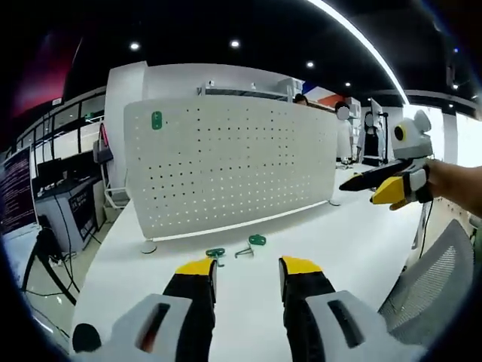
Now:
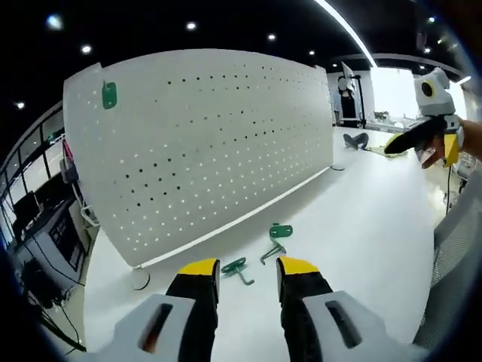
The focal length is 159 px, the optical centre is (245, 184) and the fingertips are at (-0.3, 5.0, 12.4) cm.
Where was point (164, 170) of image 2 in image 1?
[185, 179]
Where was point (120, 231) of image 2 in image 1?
[146, 211]
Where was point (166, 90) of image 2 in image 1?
[195, 124]
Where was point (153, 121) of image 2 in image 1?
[183, 145]
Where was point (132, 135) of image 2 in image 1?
[167, 151]
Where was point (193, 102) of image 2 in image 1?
[212, 136]
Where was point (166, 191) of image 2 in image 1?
[184, 193]
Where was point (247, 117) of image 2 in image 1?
[253, 150]
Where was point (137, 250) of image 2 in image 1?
[154, 226]
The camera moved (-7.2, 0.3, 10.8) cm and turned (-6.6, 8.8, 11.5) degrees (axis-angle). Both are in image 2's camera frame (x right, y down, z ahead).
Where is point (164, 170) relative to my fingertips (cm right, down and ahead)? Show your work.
Same point in image 1: (185, 179)
Lens distortion: too large to triangulate
Depth by eye ≈ 23.7 cm
Right of the camera ≈ -13.2 cm
Down from the camera ≈ -2.3 cm
From the fingertips = (right, down, depth) − fingertips = (-13.2, -2.3, 23.7) − (-0.3, 5.0, 12.4) = (-12.9, -7.3, 11.3) cm
Would the fingertips close on that exact spot? no
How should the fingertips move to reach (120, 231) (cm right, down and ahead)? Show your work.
Same point in image 1: (146, 211)
Lens distortion: too large to triangulate
Depth by eye ≈ 20.8 cm
Right of the camera ≈ -21.9 cm
Down from the camera ≈ 8.3 cm
From the fingertips = (right, down, depth) − fingertips = (-21.9, 8.3, 20.8) − (-0.3, 5.0, 12.4) = (-21.6, 3.3, 8.4) cm
Would the fingertips close on that exact spot? no
